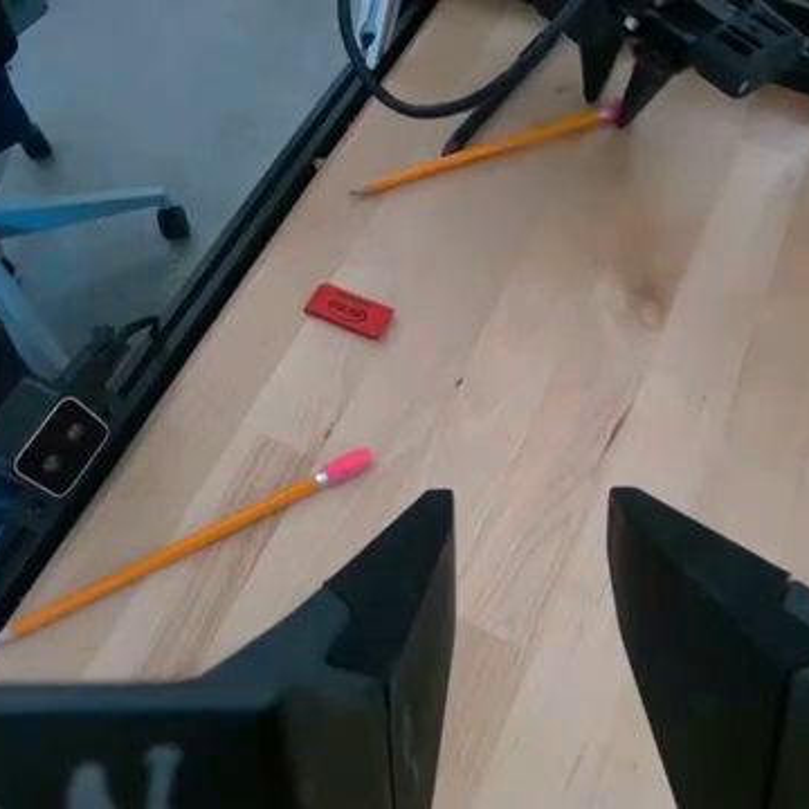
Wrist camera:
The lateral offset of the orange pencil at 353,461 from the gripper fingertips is 71 millimeters left.
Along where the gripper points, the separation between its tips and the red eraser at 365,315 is 310 millimeters.
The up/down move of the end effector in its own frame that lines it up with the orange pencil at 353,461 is 106 millimeters down.
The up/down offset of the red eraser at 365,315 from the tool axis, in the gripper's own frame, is 45 millimeters down.
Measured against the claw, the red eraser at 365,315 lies left.
